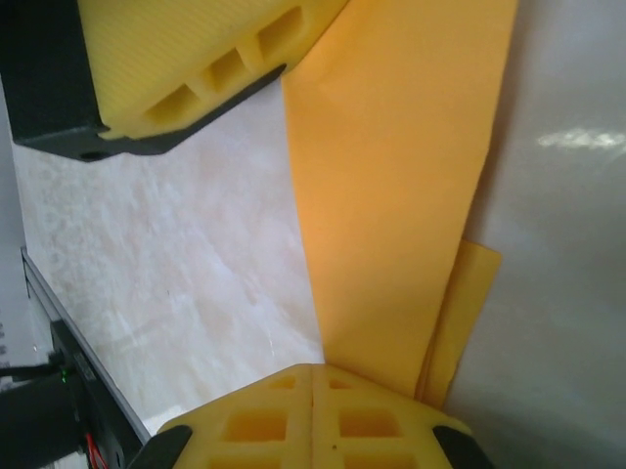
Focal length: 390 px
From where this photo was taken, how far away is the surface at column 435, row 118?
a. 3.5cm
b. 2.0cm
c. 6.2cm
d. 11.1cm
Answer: c
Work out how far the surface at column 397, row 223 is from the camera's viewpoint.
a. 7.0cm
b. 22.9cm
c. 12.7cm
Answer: a
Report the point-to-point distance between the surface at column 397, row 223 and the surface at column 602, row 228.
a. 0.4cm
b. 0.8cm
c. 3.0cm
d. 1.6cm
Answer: c
